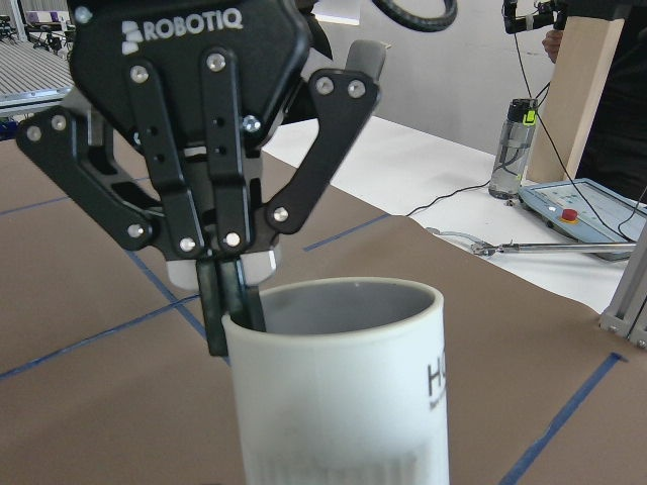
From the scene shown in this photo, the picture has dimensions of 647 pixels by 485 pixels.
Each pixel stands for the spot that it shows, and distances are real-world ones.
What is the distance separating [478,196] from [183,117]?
106.2cm

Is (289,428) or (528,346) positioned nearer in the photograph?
(289,428)

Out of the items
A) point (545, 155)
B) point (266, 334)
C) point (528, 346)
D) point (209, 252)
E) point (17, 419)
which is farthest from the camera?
point (545, 155)

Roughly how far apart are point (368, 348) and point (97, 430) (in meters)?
0.379

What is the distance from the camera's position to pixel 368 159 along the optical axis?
52.78 inches

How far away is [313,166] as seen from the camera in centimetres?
17.2

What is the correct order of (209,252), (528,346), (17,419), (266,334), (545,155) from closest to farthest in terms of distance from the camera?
(266,334)
(209,252)
(17,419)
(528,346)
(545,155)

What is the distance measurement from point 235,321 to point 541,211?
98.4 centimetres

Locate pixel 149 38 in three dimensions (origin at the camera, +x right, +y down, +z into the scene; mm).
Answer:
(-64, -74, 170)

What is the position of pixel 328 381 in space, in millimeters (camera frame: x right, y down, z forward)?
(1, 47, 155)

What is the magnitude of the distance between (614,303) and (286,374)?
52.3 centimetres

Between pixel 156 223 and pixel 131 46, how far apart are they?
66 millimetres

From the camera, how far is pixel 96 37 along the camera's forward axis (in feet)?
0.562

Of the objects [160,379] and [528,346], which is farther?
[528,346]

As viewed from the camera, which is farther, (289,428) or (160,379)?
(160,379)

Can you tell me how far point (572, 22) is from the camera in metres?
1.048

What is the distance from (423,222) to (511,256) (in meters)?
0.198

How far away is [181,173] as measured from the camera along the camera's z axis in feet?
0.575

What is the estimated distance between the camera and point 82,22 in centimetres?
17.1

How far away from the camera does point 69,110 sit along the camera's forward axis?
17.9 cm

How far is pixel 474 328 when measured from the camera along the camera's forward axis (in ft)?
1.862

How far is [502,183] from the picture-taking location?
111.2 centimetres

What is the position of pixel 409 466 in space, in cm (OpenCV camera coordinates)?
(3.0, 8.0, 16.6)
